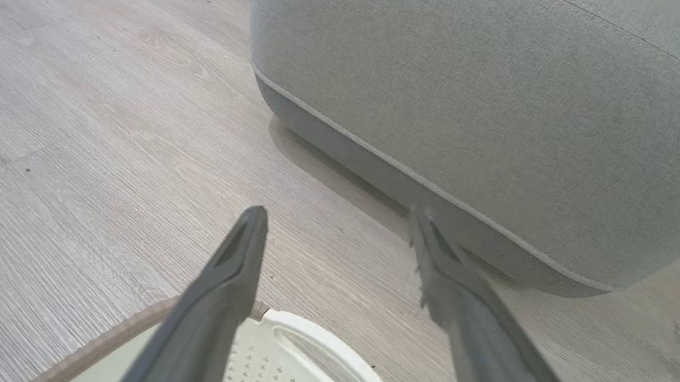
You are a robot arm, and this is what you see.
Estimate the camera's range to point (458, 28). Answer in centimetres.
34.1
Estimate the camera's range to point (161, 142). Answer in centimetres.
54.1
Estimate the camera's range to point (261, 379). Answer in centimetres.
29.5
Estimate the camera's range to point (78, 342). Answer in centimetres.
34.8
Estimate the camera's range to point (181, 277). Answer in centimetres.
41.6
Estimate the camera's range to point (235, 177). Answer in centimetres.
53.2
